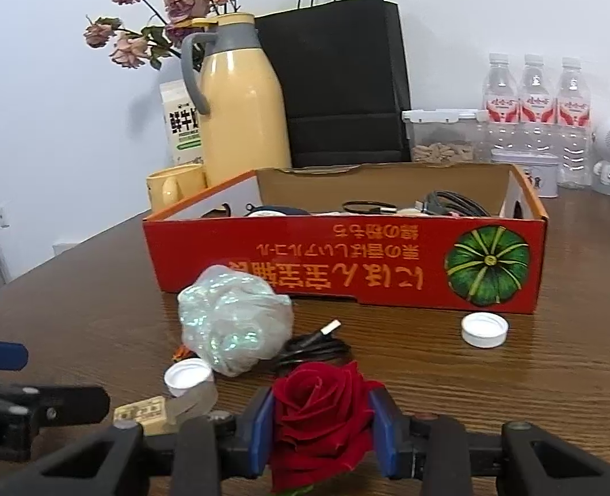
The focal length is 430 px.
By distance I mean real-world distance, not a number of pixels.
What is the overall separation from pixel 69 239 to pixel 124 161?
422 millimetres

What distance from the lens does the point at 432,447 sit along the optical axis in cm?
7.8

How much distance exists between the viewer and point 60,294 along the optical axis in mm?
431

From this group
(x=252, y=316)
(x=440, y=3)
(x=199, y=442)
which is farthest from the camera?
(x=440, y=3)

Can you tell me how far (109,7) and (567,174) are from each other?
1.12 m

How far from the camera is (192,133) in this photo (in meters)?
0.75

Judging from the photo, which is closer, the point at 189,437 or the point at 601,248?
the point at 189,437

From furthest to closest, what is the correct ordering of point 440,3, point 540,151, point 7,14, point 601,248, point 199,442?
point 7,14
point 440,3
point 540,151
point 601,248
point 199,442

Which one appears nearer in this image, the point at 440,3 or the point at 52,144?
the point at 440,3

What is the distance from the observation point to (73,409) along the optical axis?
0.531 feet

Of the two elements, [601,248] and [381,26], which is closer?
[601,248]

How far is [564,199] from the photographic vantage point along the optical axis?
555 mm

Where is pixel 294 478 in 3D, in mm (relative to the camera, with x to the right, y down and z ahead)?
(-4, 71, 119)

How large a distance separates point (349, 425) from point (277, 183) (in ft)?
1.49

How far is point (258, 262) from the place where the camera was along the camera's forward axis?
332mm

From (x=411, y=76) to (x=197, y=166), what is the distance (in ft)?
1.33

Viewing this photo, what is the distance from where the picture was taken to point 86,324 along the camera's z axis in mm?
346

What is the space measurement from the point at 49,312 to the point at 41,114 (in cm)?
109.6

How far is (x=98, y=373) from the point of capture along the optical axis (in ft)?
0.88

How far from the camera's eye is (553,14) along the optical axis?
0.56 metres

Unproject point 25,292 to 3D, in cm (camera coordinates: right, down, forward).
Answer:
(-35.6, 4.6, 45.8)

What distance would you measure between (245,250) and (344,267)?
0.08 meters

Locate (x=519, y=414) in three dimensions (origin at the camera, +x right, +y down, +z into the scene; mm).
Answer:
(108, 82, 185)
